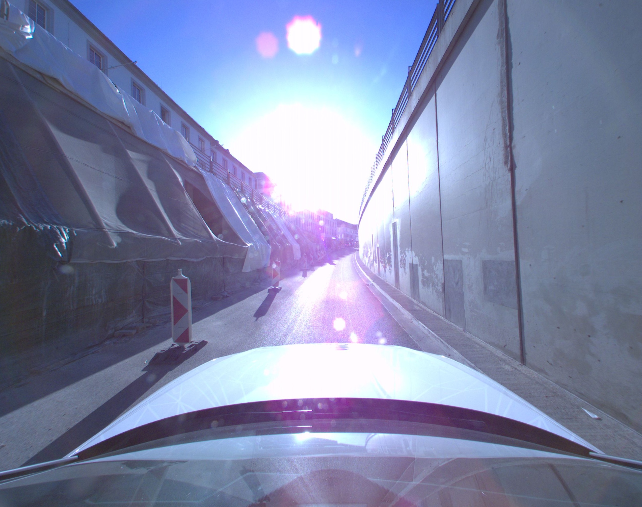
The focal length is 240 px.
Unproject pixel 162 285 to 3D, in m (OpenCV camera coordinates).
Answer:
(-3.91, 0.79, 5.76)

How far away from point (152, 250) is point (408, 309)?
20.1 ft

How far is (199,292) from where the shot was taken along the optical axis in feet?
24.2

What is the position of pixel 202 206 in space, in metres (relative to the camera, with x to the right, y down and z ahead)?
(-8.20, -3.01, 16.06)

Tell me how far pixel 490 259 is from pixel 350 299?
15.2ft

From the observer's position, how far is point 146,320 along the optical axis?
208 inches

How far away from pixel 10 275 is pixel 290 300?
18.2 feet

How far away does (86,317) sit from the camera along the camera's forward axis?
403 centimetres

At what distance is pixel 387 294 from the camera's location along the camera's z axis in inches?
312

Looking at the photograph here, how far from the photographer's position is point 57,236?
3.48 metres

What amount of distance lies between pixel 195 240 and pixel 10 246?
4.07m

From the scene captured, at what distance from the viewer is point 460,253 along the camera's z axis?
4.28 meters

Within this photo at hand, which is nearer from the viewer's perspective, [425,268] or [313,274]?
[425,268]

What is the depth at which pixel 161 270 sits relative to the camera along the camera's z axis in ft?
18.9

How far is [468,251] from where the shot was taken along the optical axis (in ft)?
13.3

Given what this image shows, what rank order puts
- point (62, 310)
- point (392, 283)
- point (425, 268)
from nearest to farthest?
point (62, 310), point (425, 268), point (392, 283)

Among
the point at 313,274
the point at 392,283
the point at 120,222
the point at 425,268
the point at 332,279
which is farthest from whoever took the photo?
the point at 313,274

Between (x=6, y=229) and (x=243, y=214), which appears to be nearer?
(x=6, y=229)

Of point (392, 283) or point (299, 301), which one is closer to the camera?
point (299, 301)

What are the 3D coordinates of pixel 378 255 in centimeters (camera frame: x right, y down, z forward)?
(286, 18, 1310)

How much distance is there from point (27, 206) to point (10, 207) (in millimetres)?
165

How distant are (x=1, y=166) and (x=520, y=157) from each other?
6.94m

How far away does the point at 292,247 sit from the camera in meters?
20.8
